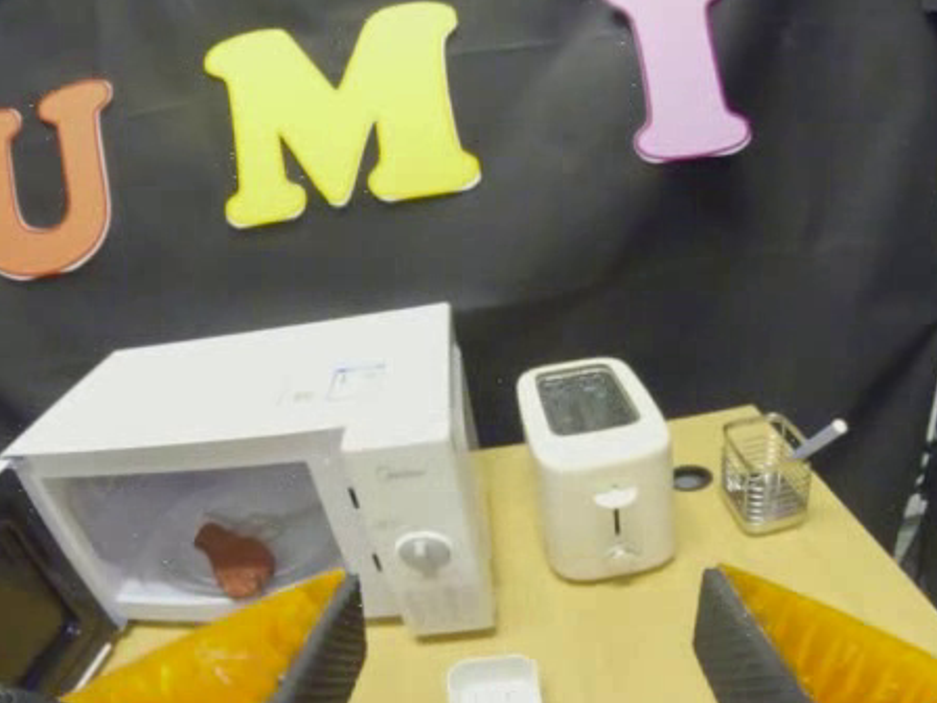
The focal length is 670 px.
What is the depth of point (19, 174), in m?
0.810
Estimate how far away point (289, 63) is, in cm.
84.4
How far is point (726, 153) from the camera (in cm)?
88.2
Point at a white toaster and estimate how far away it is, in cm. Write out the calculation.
Pixel: (592, 419)
Edge pixels: (541, 478), (670, 453)
Span in the image = √((670 − 541)² + (478 − 453)²) = 131 px
Actual span ≈ 11.3 cm
Depth = focal length × actual span / span in the image = 670 × 11.3 / 131 = 57.8 cm
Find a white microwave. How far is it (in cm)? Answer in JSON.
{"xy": [249, 461], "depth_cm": 47.2}
